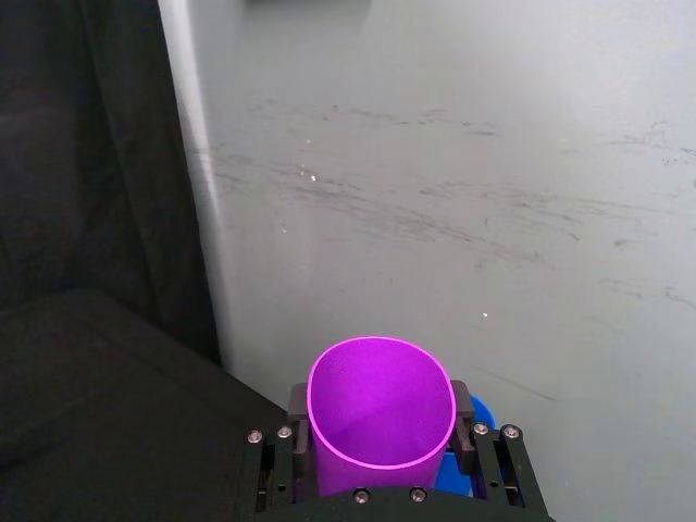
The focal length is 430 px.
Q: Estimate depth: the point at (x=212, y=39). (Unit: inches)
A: Around 30.4 in.
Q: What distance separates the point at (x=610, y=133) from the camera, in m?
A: 0.417 m, roughly.
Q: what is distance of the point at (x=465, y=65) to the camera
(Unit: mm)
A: It's 489 mm away.
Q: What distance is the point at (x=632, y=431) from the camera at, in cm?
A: Roughly 49.7 cm.
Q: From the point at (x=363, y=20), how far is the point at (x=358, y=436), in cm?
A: Looks like 54.5 cm.
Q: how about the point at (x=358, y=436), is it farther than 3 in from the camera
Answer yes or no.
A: Yes.
